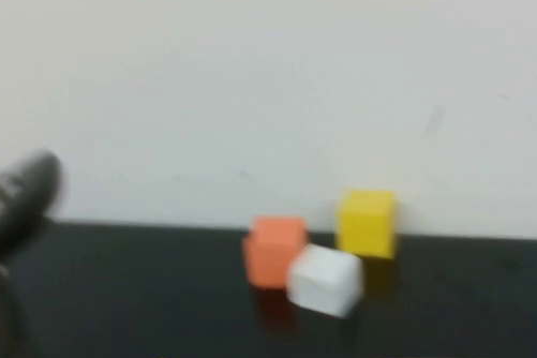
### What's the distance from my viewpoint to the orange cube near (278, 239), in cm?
Around 43.8 centimeters

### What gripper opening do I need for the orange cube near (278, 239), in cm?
Around 4.0 centimeters

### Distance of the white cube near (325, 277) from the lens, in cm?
Around 41.1 centimeters

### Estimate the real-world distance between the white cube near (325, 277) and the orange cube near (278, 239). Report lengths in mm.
Around 46 millimeters

